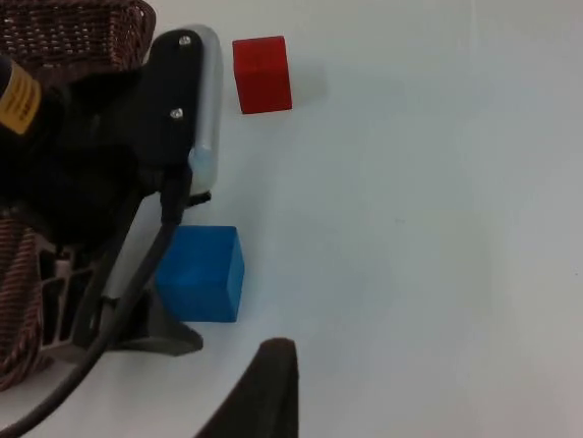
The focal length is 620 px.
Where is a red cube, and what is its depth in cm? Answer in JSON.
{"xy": [263, 73], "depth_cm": 55.0}
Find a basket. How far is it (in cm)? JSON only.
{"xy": [70, 19], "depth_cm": 59.8}
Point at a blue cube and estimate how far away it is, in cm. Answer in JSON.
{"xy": [202, 273], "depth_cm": 40.8}
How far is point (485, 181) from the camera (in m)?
0.52
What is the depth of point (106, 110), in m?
0.29
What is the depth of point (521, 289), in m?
0.45
